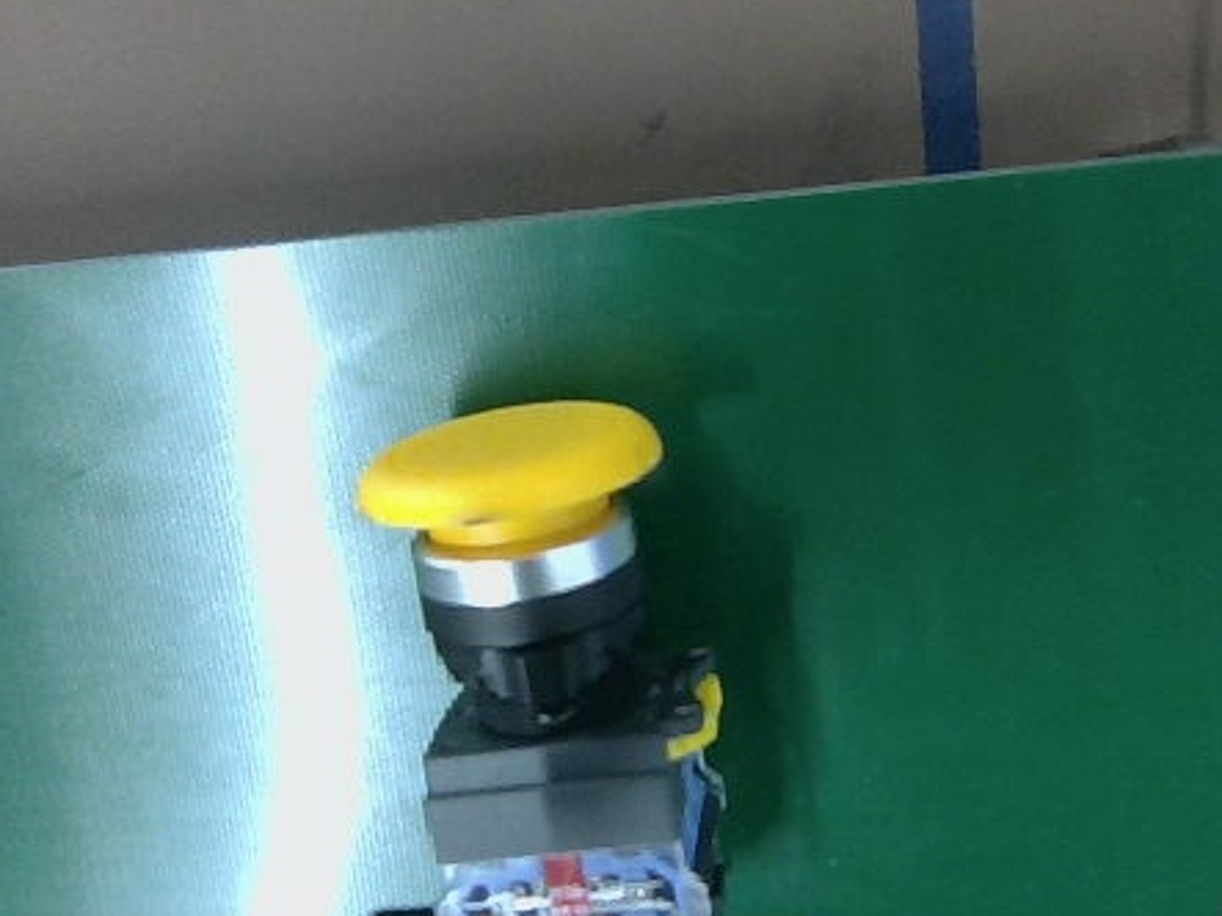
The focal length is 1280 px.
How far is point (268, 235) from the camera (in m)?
0.25
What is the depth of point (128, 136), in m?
0.25
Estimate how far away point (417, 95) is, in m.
0.24
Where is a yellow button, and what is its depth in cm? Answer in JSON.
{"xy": [517, 475], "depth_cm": 15.8}
